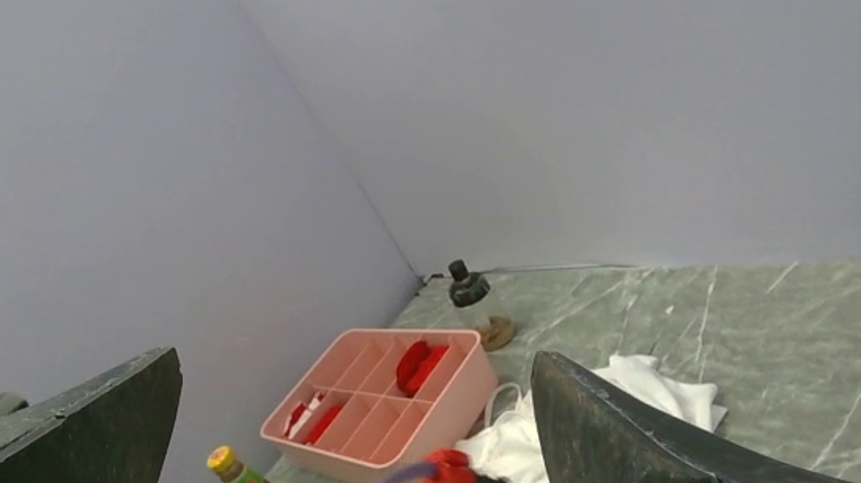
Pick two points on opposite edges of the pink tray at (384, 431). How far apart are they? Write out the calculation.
Real size ~ 26.3 cm
Edges: (325, 474), (450, 330)
Size in pixels = sqrt((450 - 325)**2 + (474 - 330)**2) = 191 px
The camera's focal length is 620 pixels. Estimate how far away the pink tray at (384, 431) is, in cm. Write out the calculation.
Depth = focal length * real size / size in pixels = 620 * 26.3 / 191 = 85.4 cm
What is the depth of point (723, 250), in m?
0.804
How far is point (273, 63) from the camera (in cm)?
106.1
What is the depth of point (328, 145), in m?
1.136
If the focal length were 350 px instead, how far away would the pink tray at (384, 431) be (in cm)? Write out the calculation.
Depth = focal length * real size / size in pixels = 350 * 26.3 / 191 = 48.2 cm
